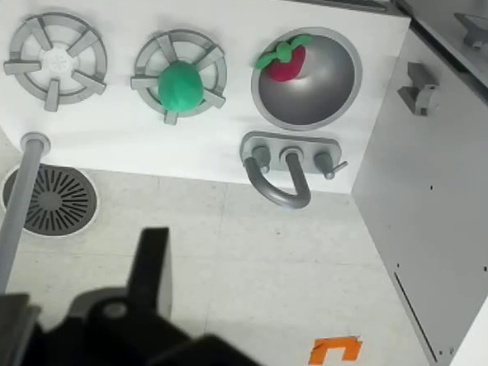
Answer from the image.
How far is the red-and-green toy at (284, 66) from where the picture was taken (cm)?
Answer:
87.9 centimetres
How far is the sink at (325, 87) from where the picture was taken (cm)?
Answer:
91.0 centimetres
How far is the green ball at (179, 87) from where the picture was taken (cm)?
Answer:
82.0 centimetres
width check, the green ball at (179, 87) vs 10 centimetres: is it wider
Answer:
No
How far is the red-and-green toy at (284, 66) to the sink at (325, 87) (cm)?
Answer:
7.6 centimetres
